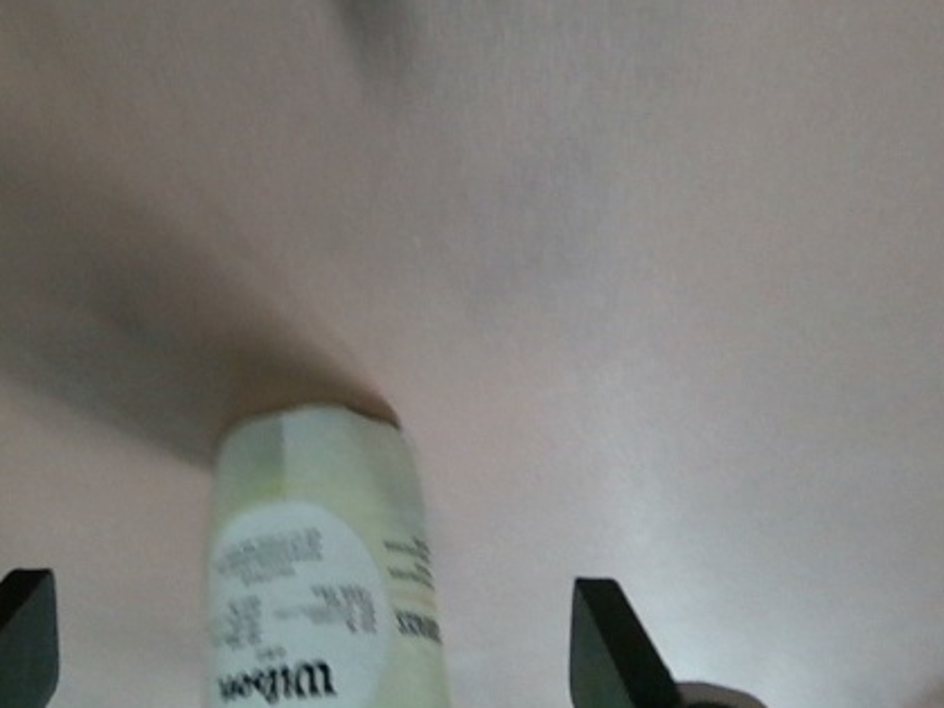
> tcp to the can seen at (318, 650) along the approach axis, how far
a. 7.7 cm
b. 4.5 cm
a
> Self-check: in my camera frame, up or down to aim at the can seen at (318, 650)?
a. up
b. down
b
